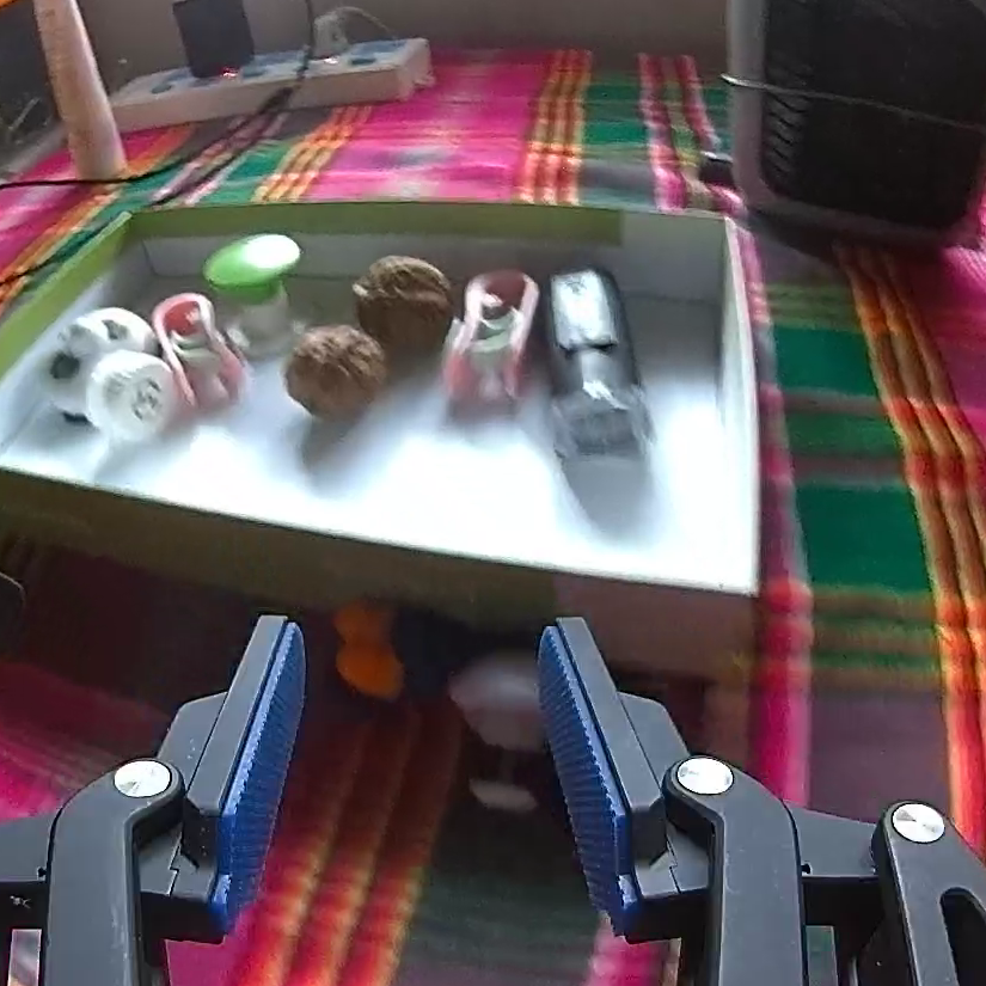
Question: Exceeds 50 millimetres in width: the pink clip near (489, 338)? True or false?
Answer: false

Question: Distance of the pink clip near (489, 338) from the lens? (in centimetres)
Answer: 21.9

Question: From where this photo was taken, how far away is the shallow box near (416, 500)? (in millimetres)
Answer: 199

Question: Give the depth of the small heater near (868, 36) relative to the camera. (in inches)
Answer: 7.9

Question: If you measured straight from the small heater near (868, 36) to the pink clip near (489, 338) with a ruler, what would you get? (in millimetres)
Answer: 189

